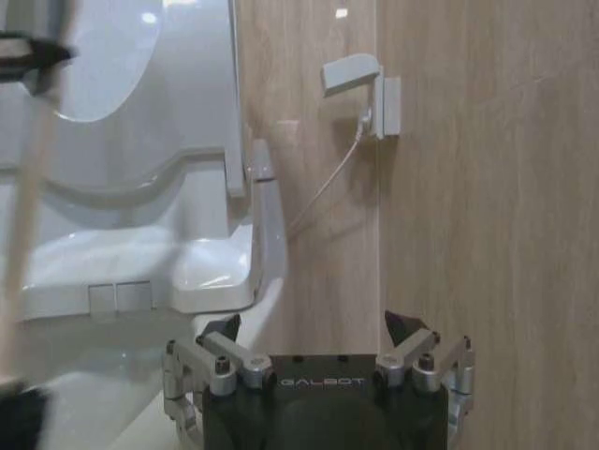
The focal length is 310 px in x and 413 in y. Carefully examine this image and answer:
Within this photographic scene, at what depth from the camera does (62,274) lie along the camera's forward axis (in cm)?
38.8

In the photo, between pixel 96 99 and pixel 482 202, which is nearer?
pixel 482 202

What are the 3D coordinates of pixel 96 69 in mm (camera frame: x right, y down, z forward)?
(-292, -174, 424)

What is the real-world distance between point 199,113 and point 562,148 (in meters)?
0.38

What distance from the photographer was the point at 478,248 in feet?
1.22

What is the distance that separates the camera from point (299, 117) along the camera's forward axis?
74.3cm

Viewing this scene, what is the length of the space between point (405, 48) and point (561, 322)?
1.334 ft

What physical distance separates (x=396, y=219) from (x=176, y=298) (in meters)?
0.44

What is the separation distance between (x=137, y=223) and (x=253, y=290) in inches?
7.24

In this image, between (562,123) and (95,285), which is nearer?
(562,123)

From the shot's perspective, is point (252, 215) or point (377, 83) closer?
point (252, 215)

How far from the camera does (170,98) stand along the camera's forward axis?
37.7 centimetres

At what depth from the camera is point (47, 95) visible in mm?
266

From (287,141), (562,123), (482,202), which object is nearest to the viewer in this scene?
(562,123)

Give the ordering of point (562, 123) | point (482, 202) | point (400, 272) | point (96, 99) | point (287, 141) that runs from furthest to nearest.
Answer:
point (287, 141), point (400, 272), point (96, 99), point (482, 202), point (562, 123)

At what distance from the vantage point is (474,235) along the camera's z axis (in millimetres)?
378

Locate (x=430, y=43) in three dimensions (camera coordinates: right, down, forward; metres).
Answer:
(0.192, -0.213, 0.451)

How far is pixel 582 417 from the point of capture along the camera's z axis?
253 millimetres

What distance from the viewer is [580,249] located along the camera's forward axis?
0.24 metres

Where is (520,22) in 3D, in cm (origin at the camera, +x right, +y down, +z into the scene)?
(21.2, -15.3, 28.9)

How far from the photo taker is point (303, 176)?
75.2 cm

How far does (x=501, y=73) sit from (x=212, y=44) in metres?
0.33

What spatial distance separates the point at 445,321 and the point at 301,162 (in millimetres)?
433
